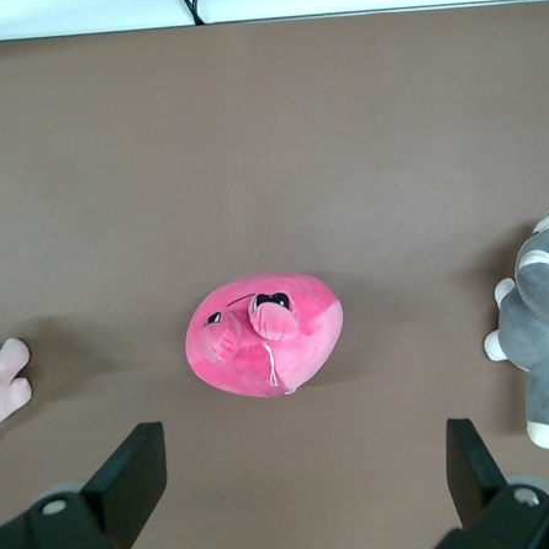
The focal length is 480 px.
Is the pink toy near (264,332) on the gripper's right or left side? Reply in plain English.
For the pink toy near (264,332), it's left.
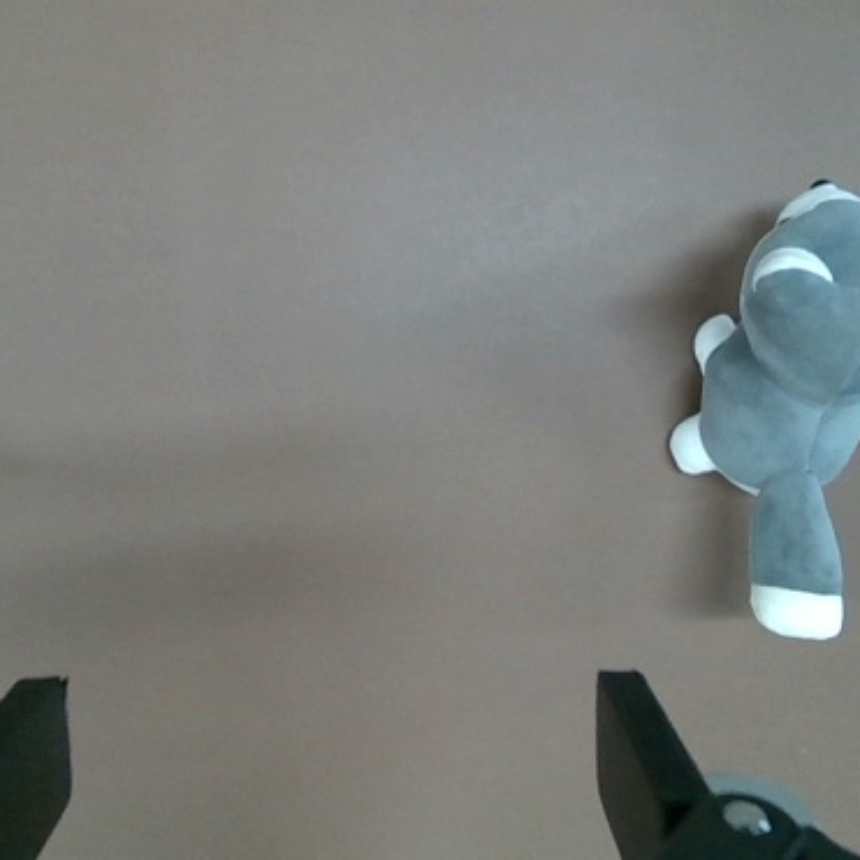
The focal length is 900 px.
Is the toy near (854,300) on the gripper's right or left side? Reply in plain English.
For the toy near (854,300), it's right.
